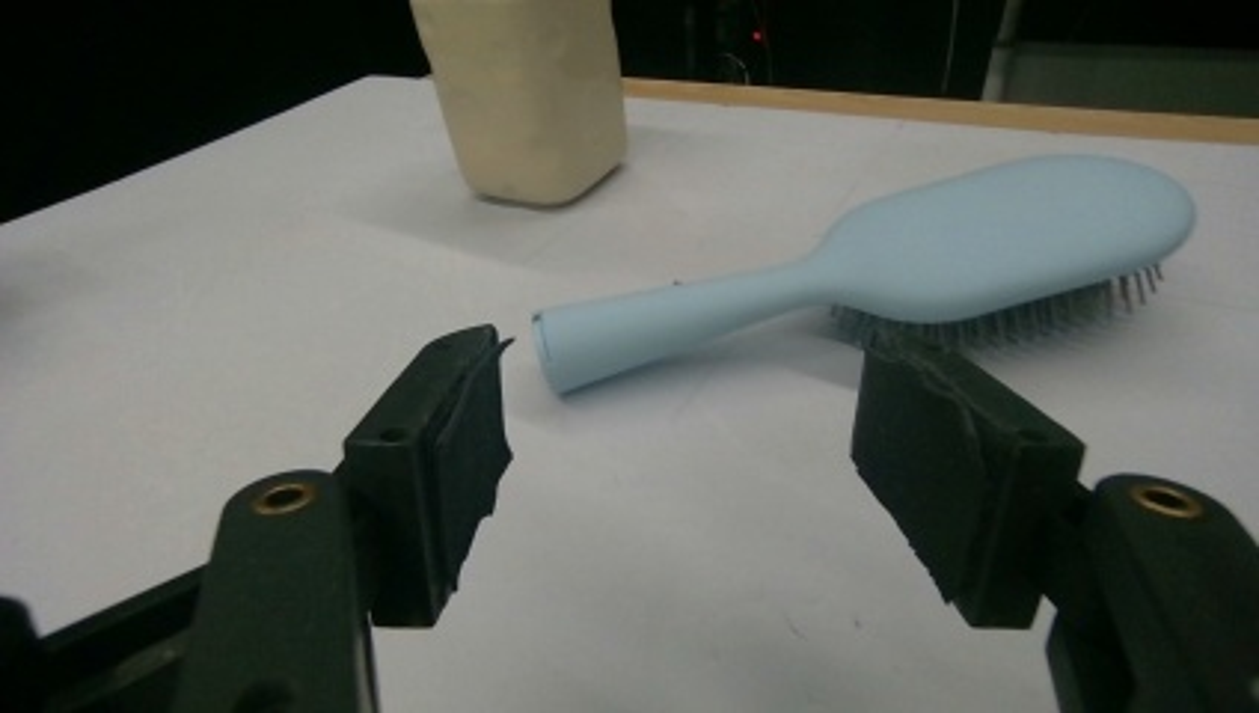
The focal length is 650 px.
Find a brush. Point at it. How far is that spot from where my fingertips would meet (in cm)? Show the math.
Where the fingertips would meet: pixel (679, 393), depth ≈ 11.2 cm
Brush: pixel (1019, 233), depth ≈ 20.3 cm
Forward = object depth - fingertip depth = 20.3 - 11.2 = 9.1 cm
Right of the fingertips ≈ 11.5 cm
Down from the fingertips ≈ -4.5 cm
Total distance = sqrt(forward^2 + right^2 + down^2) = sqrt(9.1^2 + 11.5^2 + (-4.5)^2) = 15.3 cm
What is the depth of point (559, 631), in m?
0.17
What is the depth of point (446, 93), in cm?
32.8
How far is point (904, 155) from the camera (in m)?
0.35
